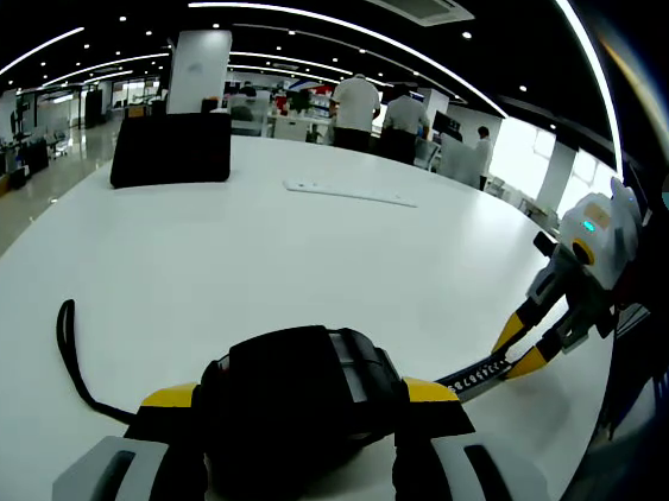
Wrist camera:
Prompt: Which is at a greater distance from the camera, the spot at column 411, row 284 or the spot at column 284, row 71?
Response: the spot at column 284, row 71

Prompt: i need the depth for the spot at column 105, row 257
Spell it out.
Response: eighteen centimetres

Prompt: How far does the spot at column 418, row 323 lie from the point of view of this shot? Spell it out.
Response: twenty-three centimetres

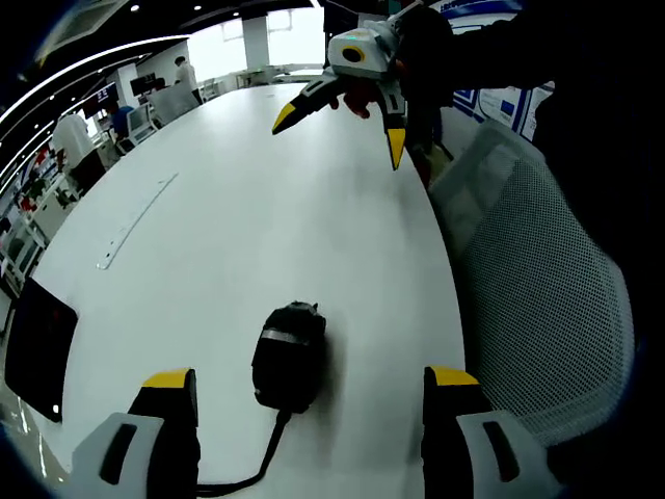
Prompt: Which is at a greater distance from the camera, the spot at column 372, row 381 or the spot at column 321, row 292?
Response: the spot at column 321, row 292

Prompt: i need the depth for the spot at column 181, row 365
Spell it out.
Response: twenty centimetres

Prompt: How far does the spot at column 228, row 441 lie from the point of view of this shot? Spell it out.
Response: fifteen centimetres

